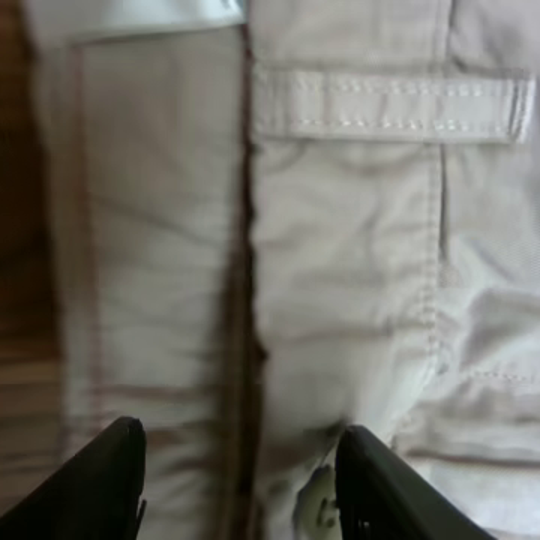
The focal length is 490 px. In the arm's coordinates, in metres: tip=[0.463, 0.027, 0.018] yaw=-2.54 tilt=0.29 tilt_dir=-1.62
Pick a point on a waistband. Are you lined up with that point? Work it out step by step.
Waistband: pixel (156, 225)
Spot straight below the gripper: (220, 378)
Error right in the image ≈ -0.014 m
Error up in the image ≈ 0.039 m
Image right, in the arm's axes = (cos(yaw), sin(yaw)) = (cos(-2.54), sin(-2.54)) = (-0.824, -0.566)
Image up, in the arm's axes = (-sin(yaw), cos(yaw)) = (0.566, -0.824)
Move = error right × image right + error up × image up = -0.014 × (-0.824, -0.566) + 0.039 × (0.566, -0.824) = (0.034, -0.024) m
Target = tip + move = (0.463, 0.027) + (0.034, -0.024) = (0.497, 0.003) m
Length of the move = √(0.034² + (-0.024)²) = 0.042 m
Lined up (within 0.02 m)? 0.042 ≥ 0.02, so no
